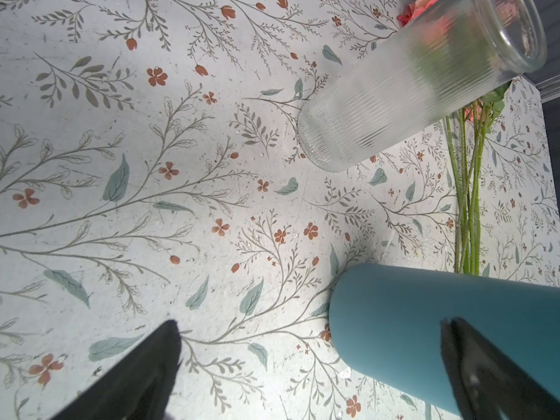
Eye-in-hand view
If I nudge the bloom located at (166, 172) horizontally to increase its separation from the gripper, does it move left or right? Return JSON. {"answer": "left"}
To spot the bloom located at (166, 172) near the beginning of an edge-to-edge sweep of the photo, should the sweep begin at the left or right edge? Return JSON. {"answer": "left"}
